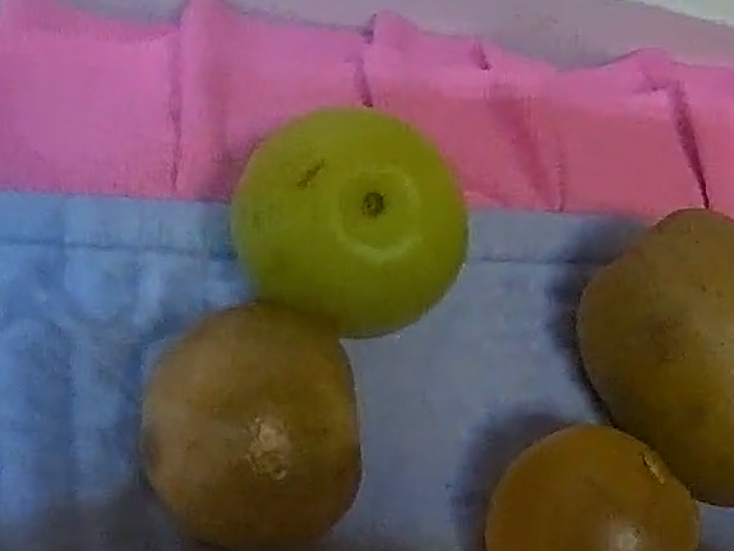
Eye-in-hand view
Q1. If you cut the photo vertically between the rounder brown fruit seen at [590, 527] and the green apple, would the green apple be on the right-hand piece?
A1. no

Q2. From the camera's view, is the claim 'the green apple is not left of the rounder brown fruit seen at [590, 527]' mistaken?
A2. yes

